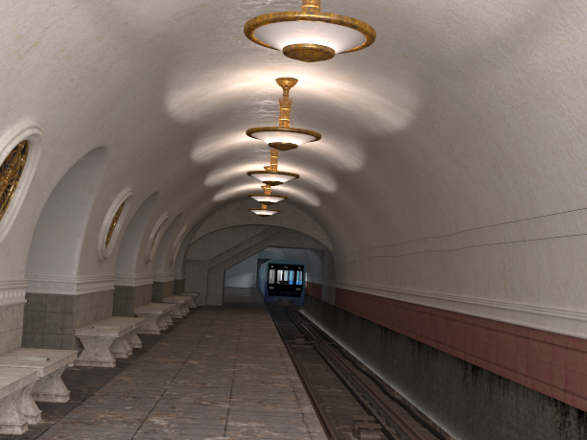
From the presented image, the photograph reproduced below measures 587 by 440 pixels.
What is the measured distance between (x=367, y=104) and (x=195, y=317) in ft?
45.1

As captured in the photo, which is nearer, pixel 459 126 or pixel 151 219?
pixel 459 126

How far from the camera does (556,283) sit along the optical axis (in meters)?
8.84

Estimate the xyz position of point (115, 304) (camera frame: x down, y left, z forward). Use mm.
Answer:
(1750, 3690, 17643)

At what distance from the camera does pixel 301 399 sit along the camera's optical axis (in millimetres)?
9769

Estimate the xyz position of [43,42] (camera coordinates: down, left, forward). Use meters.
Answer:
(-1.34, 1.89, 6.43)

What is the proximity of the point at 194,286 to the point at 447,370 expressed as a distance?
19.0 metres

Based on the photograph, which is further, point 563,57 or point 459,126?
point 459,126

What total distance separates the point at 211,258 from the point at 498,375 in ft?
68.5

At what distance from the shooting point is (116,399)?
9.05 meters

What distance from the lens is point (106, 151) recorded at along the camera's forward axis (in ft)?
35.1

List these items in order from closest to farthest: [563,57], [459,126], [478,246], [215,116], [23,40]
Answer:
[23,40] → [563,57] → [459,126] → [478,246] → [215,116]

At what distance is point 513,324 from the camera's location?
10274mm

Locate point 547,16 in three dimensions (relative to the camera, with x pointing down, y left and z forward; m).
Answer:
(-1.51, -1.89, 6.33)

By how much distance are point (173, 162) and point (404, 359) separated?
21.2 feet

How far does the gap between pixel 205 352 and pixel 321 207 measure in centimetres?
1185

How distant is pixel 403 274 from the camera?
1761cm

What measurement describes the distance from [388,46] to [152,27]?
256 centimetres

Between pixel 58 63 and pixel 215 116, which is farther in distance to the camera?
pixel 215 116

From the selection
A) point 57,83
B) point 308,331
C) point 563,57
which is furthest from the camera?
point 308,331

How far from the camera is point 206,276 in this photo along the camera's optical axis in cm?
3189

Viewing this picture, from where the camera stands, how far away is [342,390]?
19.1 m

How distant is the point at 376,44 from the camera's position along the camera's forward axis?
8996 millimetres
